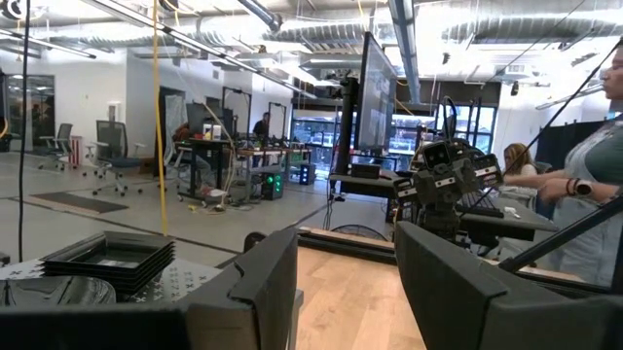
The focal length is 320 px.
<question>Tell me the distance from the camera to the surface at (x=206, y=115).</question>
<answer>~467 centimeters</answer>
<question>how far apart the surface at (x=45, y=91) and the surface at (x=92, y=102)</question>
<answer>~89 centimeters</answer>
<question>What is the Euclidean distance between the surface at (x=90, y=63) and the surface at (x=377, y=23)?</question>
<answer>~485 centimeters</answer>
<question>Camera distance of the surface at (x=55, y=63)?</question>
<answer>~543 centimeters</answer>
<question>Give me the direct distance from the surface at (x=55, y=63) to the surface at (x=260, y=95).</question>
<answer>~357 centimeters</answer>
